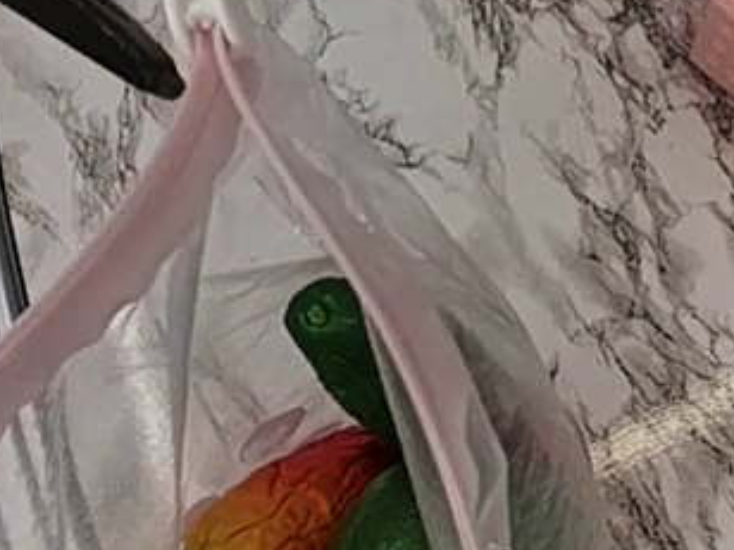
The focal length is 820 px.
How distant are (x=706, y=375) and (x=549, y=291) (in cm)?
9.0

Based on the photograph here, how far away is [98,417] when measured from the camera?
415mm

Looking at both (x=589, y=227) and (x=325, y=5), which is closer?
(x=589, y=227)

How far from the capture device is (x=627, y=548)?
0.366 metres

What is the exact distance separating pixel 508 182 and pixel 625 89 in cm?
8.6

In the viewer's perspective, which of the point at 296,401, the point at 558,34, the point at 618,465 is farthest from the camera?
the point at 558,34

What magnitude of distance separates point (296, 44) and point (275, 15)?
25 mm

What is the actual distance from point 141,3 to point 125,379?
23.3cm

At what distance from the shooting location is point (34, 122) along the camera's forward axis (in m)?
0.470

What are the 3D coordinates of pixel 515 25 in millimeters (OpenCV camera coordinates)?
(84, -142, 446)

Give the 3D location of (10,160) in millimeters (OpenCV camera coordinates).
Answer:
(-217, -64, 465)

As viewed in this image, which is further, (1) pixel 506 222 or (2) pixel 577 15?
(2) pixel 577 15

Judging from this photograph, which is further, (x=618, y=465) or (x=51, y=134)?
(x=51, y=134)

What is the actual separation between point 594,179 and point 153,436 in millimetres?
265

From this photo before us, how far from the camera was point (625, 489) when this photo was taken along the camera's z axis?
1.224 ft

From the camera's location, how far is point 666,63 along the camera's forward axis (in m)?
0.428

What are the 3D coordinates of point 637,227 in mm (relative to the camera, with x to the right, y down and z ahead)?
(139, -23, 406)

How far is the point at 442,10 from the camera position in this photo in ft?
1.491

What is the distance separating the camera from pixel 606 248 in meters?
0.405

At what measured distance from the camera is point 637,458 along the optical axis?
37.6 centimetres

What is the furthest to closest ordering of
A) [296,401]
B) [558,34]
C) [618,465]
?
[558,34] > [296,401] > [618,465]

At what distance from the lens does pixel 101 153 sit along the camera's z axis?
45.7 cm

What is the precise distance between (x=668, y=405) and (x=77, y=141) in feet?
1.172
